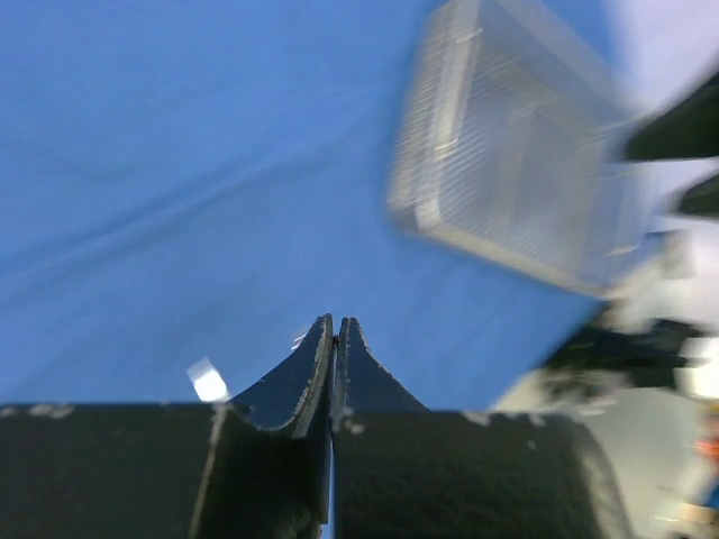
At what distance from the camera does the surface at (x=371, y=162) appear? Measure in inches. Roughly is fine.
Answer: 17 inches
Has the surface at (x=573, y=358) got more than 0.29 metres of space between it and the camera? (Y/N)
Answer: Y
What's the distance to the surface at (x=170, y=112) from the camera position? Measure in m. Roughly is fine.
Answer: 0.33 metres
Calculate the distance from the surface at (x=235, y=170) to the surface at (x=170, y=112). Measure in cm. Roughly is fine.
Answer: 6 centimetres
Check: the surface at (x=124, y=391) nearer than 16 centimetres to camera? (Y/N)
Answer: N
